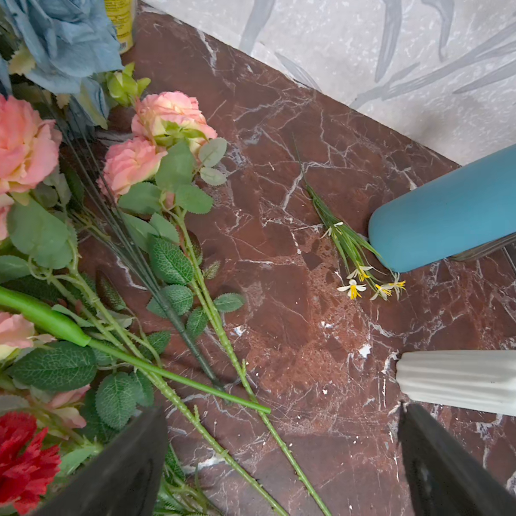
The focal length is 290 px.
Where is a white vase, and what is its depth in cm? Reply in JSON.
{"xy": [489, 380], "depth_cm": 28.8}
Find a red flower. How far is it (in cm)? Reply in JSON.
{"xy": [2, 471], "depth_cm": 14.5}
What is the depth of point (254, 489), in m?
0.278
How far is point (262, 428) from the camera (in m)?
0.296
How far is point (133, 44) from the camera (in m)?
0.337
